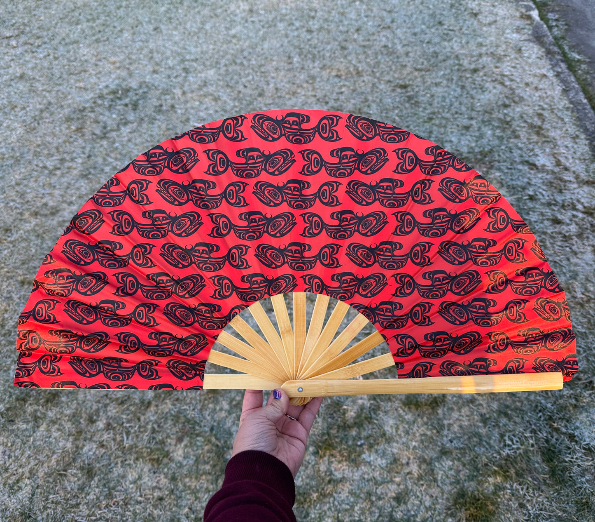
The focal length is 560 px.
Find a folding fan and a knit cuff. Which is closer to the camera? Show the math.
Folding fan: pixel (298, 243), depth ≈ 71.2 cm
Knit cuff: pixel (262, 472), depth ≈ 63.2 cm
Comparison: 63.2 < 71.2
Answer: knit cuff
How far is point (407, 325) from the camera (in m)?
0.687
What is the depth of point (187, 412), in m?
0.866
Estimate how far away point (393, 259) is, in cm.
70.0
